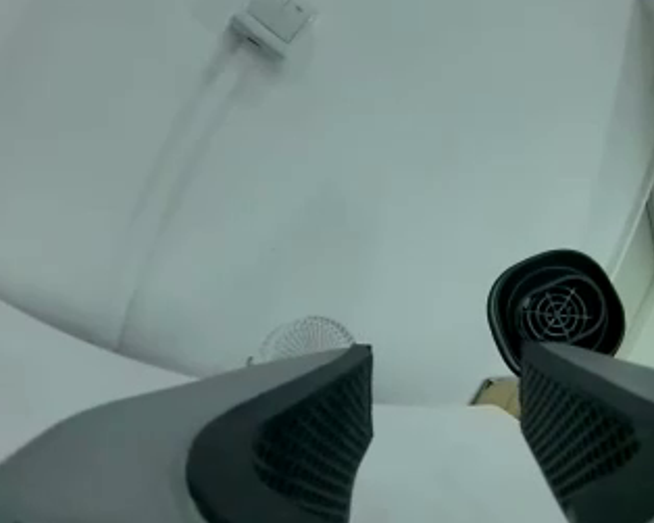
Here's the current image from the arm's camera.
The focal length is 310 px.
1. How far into the scene is the spot at pixel <444, 299>, counting from the camera? Answer in cm.
Around 77.0cm.
2. Estimate depth: the spot at pixel <619, 173>. Answer in cm.
Around 102.3cm.
3. Give me the direct distance from the spot at pixel <436, 165> to the spot at pixel <444, 299>. Answer in cm.
Around 35.4cm.
4. How far is the spot at pixel <530, 276> from me, looking through this camera? Answer in cm.
Around 13.3cm.
5. i need the depth for the spot at pixel <332, 344>
Answer in cm.
Around 46.2cm.
